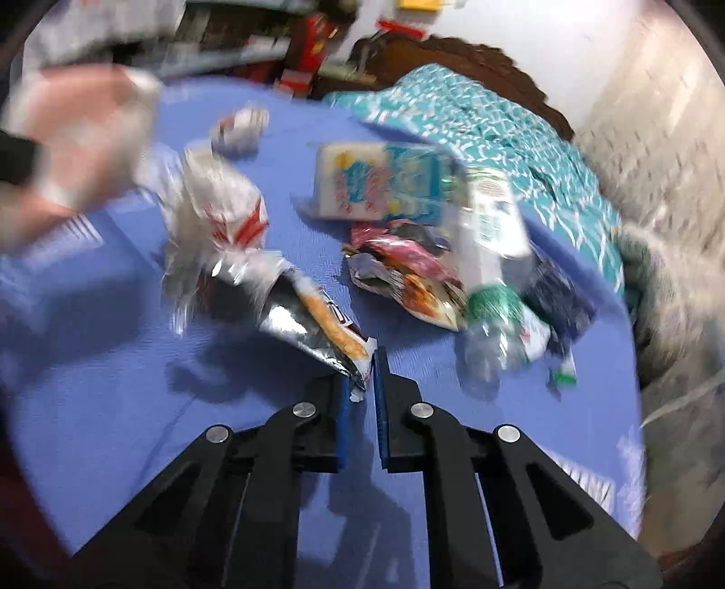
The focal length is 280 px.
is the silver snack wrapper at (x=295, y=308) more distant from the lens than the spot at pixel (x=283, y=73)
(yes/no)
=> no
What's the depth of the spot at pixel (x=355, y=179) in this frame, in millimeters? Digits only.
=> 211
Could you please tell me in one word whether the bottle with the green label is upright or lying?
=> Lying
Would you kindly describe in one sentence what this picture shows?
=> A dark gripper is holding a shiny wrapper over a blue surface scattered with other wrappers, a carton and a bottle, with a bed in the background.
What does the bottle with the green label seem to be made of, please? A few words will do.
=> Clear plastic
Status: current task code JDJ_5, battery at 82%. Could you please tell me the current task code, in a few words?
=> Task code JDJ_5
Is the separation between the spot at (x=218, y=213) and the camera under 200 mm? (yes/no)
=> yes
